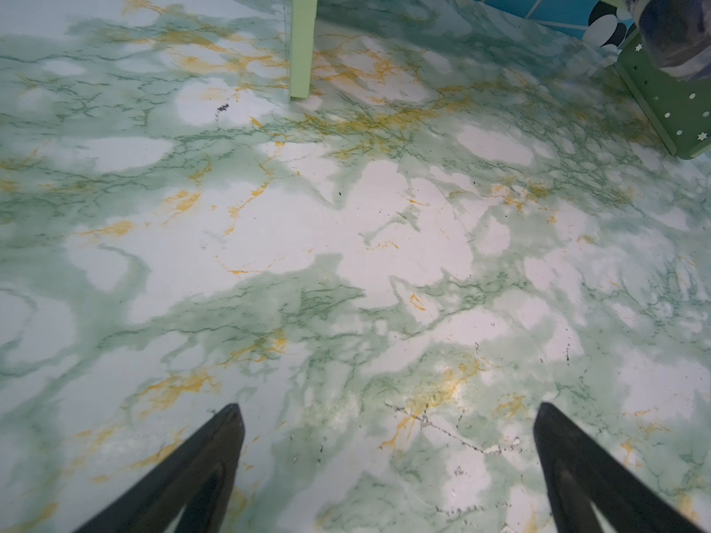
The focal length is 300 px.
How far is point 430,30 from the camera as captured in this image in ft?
1.01

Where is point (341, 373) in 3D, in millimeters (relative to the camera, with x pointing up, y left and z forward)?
(-53, 6, 163)

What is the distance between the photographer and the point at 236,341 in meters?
0.16

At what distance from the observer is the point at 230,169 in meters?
0.19

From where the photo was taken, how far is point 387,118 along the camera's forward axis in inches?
9.50

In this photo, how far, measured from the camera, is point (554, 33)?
1.290 ft

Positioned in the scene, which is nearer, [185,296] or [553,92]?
[185,296]

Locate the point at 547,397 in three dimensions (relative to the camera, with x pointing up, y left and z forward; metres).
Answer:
(-0.078, -0.124, 0.184)

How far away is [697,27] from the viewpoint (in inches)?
4.02

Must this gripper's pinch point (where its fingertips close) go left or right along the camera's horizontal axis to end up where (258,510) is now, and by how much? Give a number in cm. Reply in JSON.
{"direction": "left", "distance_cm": 5.0}

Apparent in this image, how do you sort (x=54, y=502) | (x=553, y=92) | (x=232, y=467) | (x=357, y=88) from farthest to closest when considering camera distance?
1. (x=553, y=92)
2. (x=357, y=88)
3. (x=54, y=502)
4. (x=232, y=467)

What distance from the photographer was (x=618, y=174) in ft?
0.98

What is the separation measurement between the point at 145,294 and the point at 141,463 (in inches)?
2.64

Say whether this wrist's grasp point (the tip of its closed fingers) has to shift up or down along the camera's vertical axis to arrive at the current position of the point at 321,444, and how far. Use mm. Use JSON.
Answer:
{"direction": "down", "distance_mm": 34}

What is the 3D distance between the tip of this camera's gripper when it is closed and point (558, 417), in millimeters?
50

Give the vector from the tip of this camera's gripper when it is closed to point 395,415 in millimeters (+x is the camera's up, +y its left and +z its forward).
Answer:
(-29, -12, 65)

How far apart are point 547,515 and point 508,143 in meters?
0.27

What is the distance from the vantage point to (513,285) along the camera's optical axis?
0.21 metres

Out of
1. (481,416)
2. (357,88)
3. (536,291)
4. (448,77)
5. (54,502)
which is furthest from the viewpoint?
(448,77)

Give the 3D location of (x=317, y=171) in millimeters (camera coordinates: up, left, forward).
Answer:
(62, 25, 207)

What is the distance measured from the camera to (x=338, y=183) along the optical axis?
20.7cm

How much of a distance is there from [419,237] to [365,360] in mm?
87

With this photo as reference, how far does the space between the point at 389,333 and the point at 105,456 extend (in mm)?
130

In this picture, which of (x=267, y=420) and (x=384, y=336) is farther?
(x=384, y=336)

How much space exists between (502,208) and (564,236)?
62 mm

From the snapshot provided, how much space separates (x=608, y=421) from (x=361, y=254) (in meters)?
0.19

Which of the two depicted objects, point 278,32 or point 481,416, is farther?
point 278,32
